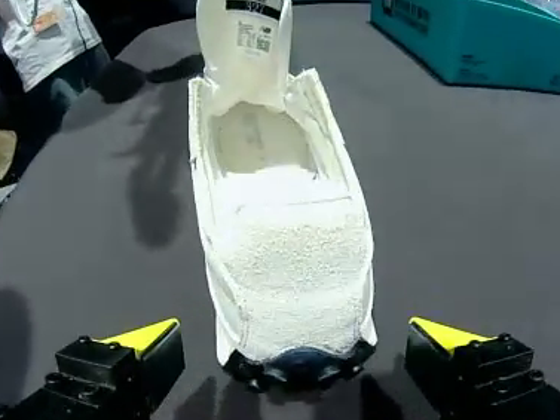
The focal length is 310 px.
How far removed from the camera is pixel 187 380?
0.538ft

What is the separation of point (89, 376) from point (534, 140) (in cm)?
44.3

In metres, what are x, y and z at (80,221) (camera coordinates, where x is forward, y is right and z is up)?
(0.262, -0.193, -0.011)

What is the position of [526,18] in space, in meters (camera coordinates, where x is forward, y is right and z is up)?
(0.284, 0.350, 0.280)

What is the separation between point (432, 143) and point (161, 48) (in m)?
0.610

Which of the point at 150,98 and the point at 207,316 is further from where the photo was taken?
the point at 150,98

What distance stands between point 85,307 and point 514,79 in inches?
24.25

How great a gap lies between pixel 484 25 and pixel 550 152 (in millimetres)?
191

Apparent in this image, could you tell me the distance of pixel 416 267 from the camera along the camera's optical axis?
0.200 metres

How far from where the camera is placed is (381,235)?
222 millimetres

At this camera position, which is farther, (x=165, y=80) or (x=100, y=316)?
(x=165, y=80)

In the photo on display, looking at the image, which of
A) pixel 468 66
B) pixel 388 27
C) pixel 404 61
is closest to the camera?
pixel 468 66

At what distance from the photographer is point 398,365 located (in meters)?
0.158

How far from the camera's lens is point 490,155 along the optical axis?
27.4cm

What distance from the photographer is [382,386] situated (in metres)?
0.152

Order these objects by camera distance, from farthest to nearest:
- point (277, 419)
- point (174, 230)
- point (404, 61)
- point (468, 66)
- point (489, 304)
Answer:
point (404, 61)
point (468, 66)
point (174, 230)
point (489, 304)
point (277, 419)

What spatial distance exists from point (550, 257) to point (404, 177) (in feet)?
0.495

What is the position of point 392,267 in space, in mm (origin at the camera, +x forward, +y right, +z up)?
(203, 77, -40)

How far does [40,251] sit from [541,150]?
55.6 centimetres

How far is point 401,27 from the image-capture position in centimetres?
47.4

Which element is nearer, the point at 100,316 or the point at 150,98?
the point at 100,316

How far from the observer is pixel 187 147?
12.58 inches

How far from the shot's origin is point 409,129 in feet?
1.016
